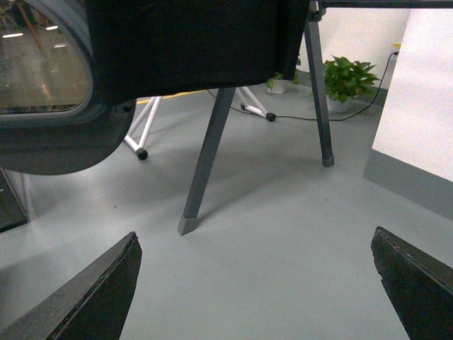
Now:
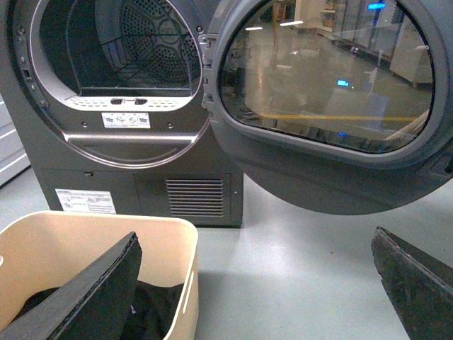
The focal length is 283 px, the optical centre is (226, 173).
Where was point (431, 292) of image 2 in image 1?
on the gripper
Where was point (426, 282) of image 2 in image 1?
on the gripper
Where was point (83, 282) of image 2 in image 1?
on the gripper
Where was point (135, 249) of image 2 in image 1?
on the gripper
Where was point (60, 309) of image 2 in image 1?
on the gripper
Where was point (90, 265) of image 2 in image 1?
on the gripper
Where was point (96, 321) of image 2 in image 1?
on the gripper
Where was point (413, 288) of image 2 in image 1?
on the gripper
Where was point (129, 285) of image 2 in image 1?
on the gripper
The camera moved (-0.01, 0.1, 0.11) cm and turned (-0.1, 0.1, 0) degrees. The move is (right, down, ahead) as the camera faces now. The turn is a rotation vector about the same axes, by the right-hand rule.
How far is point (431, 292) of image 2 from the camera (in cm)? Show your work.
Match in image 1: it moves with the camera, so can't triangulate
Depth by eye ≈ 7.4 cm
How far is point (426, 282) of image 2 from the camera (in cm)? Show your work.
Match in image 1: it moves with the camera, so can't triangulate
Depth by eye ≈ 7.5 cm
